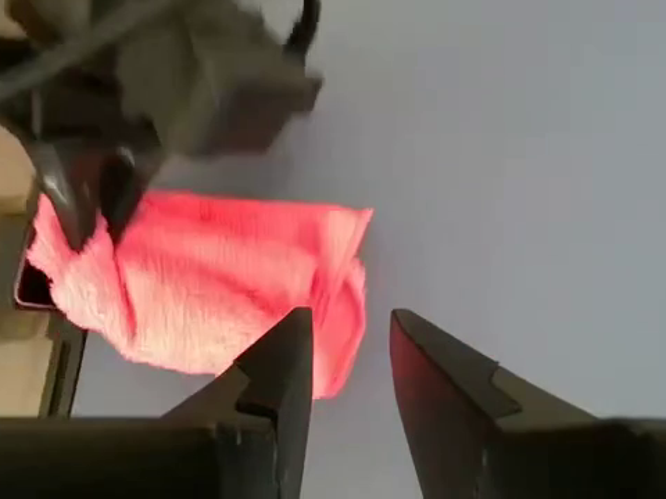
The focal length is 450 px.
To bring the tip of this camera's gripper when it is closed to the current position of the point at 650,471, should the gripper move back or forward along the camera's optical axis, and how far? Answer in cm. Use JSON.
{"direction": "back", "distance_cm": 7.3}

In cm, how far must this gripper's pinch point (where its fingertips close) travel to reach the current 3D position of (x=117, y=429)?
7.9

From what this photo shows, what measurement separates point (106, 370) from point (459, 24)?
277 millimetres

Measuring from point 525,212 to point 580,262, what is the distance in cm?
3.4

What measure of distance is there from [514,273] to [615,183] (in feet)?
0.211

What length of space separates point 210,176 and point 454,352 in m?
0.210

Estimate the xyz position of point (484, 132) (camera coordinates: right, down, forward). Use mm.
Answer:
(78, -61, 237)

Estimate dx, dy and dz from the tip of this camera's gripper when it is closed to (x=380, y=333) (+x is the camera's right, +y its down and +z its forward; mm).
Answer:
(20, 23, 116)

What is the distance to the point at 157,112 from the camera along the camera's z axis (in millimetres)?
155

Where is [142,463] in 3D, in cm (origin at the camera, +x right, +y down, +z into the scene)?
(-1.5, 1.7, 3.3)

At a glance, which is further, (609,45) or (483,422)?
(609,45)

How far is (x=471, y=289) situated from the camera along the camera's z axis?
22.2 centimetres

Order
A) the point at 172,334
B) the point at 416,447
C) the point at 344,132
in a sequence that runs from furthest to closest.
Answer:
the point at 344,132, the point at 172,334, the point at 416,447

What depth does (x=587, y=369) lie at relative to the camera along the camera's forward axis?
20.7 centimetres

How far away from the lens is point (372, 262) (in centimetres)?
23.3

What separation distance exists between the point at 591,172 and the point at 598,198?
1.4cm

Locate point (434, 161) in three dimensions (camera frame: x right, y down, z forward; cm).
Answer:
(5.3, -4.6, 23.9)

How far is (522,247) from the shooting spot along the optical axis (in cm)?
22.2

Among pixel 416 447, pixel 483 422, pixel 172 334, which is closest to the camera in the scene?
pixel 483 422

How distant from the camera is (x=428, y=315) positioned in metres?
0.223

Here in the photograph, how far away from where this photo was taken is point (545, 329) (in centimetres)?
21.3

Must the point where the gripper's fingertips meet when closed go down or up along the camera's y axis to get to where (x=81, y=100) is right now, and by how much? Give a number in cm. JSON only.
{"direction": "up", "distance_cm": 7.1}

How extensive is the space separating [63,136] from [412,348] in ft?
0.431

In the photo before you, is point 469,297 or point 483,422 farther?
point 469,297

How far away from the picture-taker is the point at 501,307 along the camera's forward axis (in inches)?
8.59

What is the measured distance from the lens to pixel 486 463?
6.1cm
